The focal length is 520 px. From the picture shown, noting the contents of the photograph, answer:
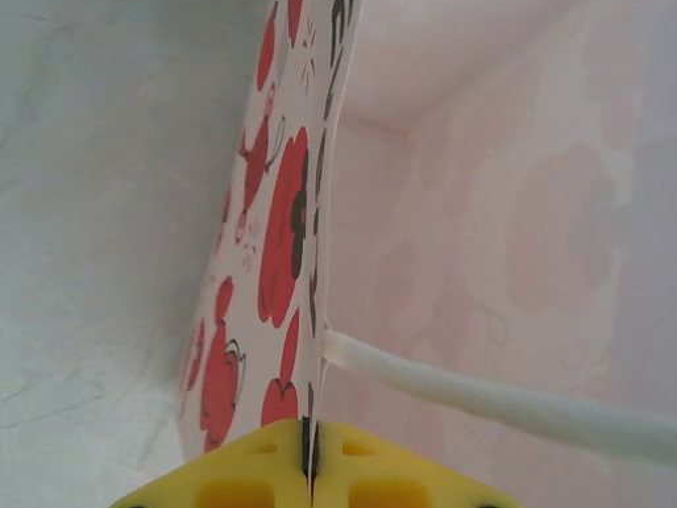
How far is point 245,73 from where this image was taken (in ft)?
1.18

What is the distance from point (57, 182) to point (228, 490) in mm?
305

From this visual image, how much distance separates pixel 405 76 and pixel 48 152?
0.23 meters

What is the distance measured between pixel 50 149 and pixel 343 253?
0.20 meters

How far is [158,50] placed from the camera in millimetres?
342

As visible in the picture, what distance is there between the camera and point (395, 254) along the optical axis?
0.35 metres

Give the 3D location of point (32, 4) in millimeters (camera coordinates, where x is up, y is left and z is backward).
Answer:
(162, 198, -321)

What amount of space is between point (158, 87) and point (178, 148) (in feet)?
0.14

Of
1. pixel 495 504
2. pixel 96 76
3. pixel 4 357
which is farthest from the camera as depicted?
pixel 96 76

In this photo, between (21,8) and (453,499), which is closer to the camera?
(453,499)

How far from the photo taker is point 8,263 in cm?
30.4

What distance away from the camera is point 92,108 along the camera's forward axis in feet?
1.07

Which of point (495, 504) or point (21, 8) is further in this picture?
point (21, 8)

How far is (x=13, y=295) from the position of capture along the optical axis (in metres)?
0.30

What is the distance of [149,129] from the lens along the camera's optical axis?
336 mm

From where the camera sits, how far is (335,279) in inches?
13.95

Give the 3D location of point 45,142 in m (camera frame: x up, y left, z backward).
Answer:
(0.071, 0.186, -0.316)

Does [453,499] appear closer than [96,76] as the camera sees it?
Yes

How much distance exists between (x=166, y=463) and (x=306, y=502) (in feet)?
0.96

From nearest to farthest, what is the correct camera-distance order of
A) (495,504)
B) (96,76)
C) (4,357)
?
(495,504), (4,357), (96,76)

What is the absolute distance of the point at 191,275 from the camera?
33.5 cm

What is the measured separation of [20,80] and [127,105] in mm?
66

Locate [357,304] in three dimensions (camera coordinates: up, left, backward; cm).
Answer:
(-3.5, -1.3, -35.5)
